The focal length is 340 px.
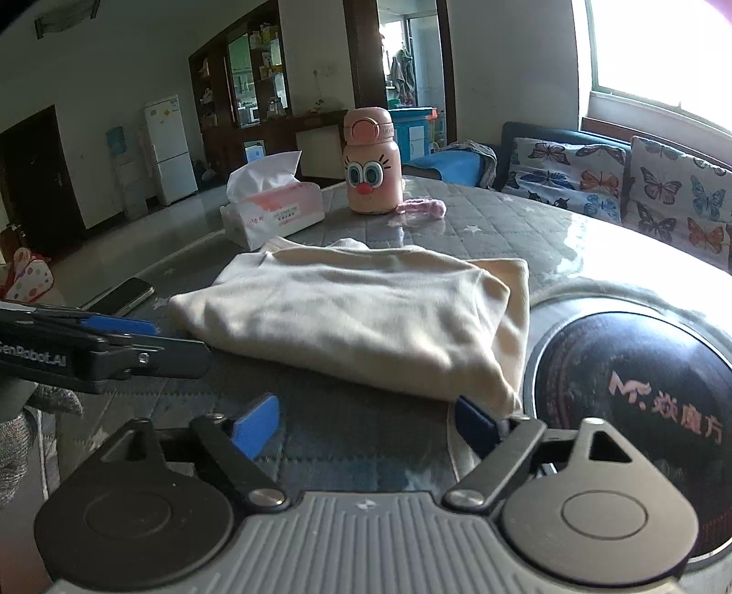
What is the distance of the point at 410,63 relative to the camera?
3.203 meters

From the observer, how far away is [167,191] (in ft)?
11.707

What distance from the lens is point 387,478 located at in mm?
164

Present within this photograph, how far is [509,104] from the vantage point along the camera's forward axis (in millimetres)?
1544

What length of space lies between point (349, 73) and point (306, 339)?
2670mm

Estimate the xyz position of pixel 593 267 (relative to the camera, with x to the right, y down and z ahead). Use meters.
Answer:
(0.252, -0.055, 0.314)

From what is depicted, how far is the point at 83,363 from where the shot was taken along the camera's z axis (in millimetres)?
101

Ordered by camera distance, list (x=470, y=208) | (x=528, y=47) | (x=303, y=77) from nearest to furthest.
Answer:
(x=470, y=208), (x=528, y=47), (x=303, y=77)

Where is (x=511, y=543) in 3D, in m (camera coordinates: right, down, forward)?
(0.024, 0.037, 0.043)

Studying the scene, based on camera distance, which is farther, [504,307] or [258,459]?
[504,307]

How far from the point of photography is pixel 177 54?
306.8 cm

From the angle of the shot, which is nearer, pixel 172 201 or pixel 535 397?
pixel 535 397

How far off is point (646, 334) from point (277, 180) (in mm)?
473

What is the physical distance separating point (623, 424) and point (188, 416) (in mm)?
291

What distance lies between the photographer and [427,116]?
310.6cm

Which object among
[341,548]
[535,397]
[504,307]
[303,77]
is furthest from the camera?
[303,77]

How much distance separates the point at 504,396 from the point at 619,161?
166.2cm

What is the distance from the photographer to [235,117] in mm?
3666

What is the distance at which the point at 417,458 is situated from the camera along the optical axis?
171 millimetres

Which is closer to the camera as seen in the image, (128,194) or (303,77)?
(303,77)

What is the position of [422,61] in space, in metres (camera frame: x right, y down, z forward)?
(0.680, -3.063, 3.187)

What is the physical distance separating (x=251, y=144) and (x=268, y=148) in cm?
114.7

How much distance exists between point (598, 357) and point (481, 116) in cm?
199.3
